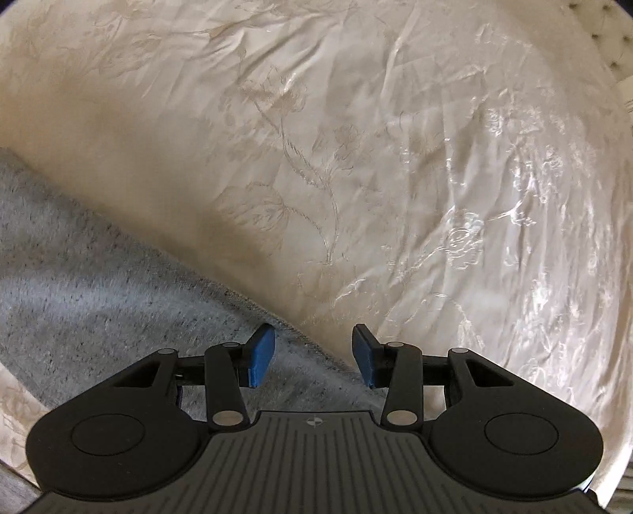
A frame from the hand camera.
Prompt: Can you tell how far the spot at pixel [449, 139] is from the camera?
Response: Approximately 22.6 cm.

Prompt: Say how far the spot at pixel [60, 277] is from the spot at pixel [419, 70].
Response: Approximately 33.6 cm.

Prompt: Can you tell how far the spot at pixel [246, 276] is from the camera?
Response: Somewhere near 16.9 cm.

